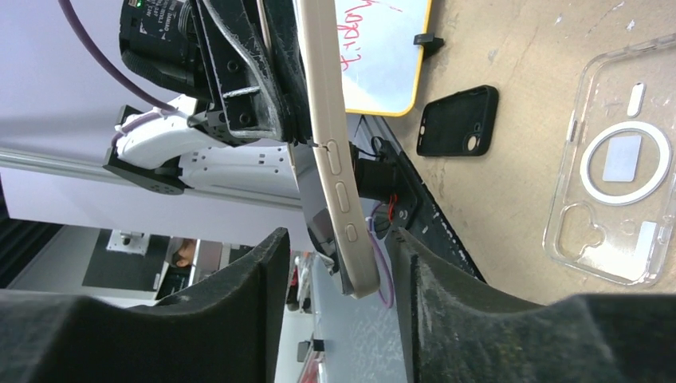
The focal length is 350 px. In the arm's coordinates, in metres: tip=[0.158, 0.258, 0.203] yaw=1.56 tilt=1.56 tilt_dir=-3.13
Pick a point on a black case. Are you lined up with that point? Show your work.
Black case: at (458, 116)
Where the gripper would land, going straight down: (663, 282)
Error right in the image ≈ -0.095 m
Error up in the image ≈ 0.249 m
Image right, in the arm's axes = (cos(yaw), sin(yaw)) = (cos(1.56), sin(1.56)) = (0.011, 1.000)
Image up, in the arm's axes = (-sin(yaw), cos(yaw)) = (-1.000, 0.011)
Move = error right * image right + error up * image up = -0.095 * (0.011, 1.000) + 0.249 * (-1.000, 0.011) = (-0.250, -0.092) m
Goal = tip + move = (0.158, 0.258) + (-0.250, -0.092) = (-0.092, 0.166) m
Length of the move = sqrt((-0.250)^2 + (-0.092)^2) = 0.266 m
Lined up (within 0.02 m)? 0.266 >= 0.02, so no
